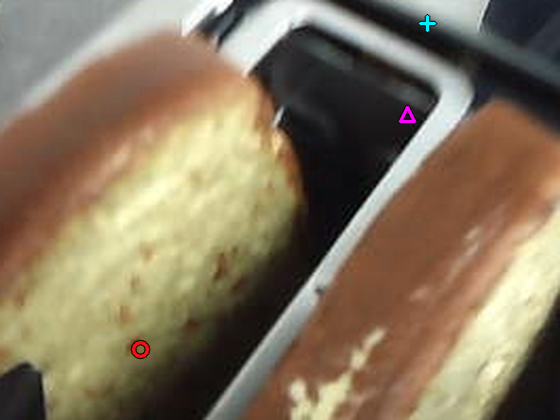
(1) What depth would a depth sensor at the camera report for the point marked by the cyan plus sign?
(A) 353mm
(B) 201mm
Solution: (B) 201mm
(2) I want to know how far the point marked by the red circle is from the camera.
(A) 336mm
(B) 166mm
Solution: (B) 166mm
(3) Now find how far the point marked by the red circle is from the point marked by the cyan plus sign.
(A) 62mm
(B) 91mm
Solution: (B) 91mm
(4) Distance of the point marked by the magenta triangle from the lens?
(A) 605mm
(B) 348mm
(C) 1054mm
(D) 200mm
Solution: (D) 200mm
